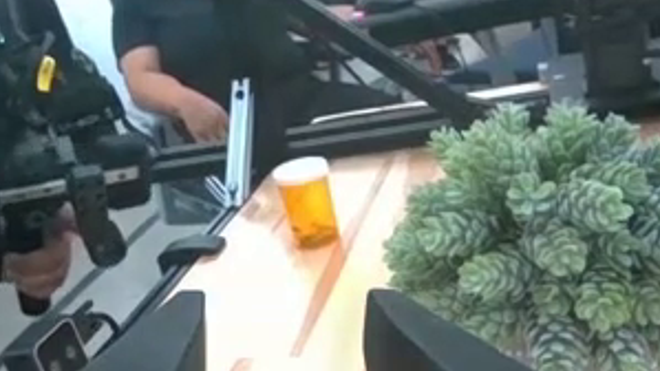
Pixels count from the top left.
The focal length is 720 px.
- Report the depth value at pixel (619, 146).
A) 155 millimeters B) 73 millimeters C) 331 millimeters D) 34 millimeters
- C
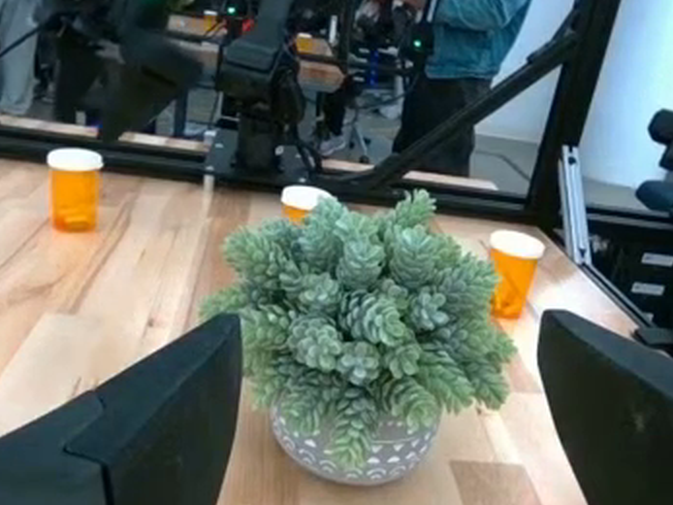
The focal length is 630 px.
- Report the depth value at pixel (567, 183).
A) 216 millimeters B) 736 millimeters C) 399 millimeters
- B
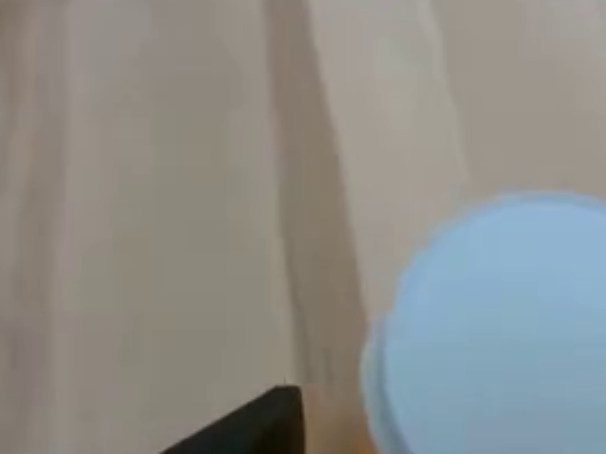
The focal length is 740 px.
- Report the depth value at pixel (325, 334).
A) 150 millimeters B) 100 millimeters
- A
